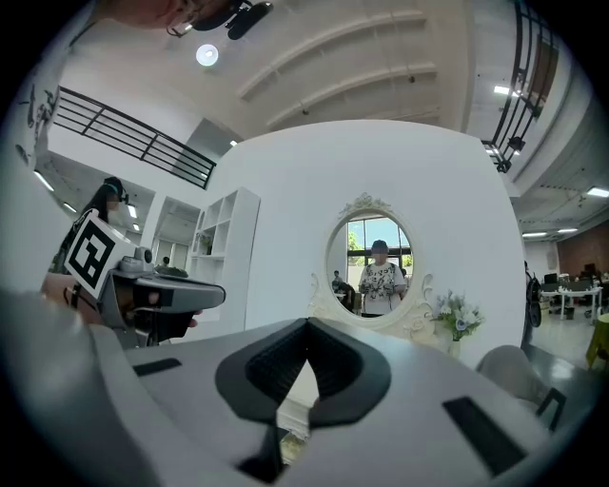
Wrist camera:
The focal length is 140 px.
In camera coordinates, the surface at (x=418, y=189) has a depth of 78.8 centimeters.
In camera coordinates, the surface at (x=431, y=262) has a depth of 67.2 centimeters.
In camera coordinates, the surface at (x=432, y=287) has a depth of 63.7 centimeters.
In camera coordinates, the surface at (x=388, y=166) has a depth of 91.6 centimeters.
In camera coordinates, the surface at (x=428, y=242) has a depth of 70.5 centimeters.
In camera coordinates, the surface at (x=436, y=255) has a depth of 66.7 centimeters.
